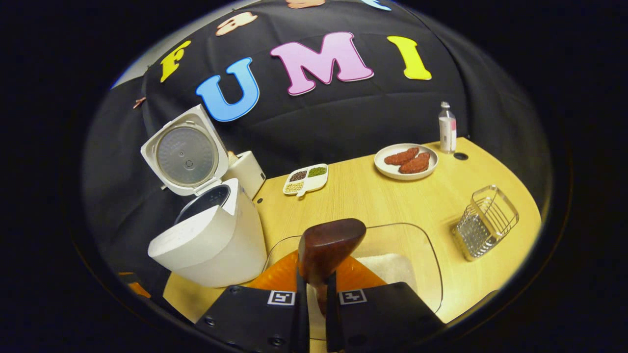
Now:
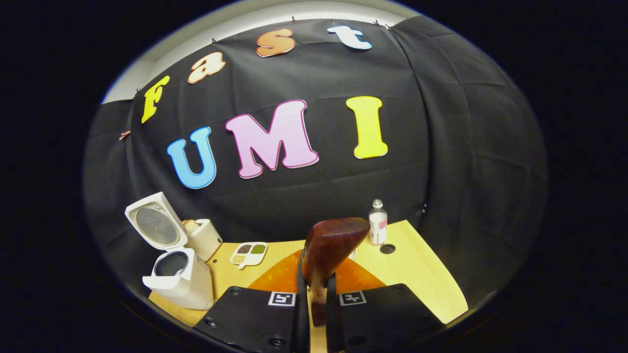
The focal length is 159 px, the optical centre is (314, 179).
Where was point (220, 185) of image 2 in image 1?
[263, 109]
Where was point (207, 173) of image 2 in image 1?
[248, 98]
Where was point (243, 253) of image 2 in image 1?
[298, 180]
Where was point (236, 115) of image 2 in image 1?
[281, 44]
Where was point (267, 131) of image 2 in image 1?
[318, 52]
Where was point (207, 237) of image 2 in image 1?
[249, 169]
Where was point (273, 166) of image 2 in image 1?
[327, 80]
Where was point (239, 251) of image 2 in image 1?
[292, 179]
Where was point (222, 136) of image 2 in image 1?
[266, 61]
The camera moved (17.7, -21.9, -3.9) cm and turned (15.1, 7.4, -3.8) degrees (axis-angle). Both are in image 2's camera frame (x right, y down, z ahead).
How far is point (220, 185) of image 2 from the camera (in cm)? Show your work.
Match in image 1: (263, 109)
Lens distortion: too large to triangulate
Depth ≈ 65.2 cm
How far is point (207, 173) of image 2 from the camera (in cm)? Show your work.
Match in image 1: (248, 98)
Lens distortion: too large to triangulate
Depth ≈ 62.2 cm
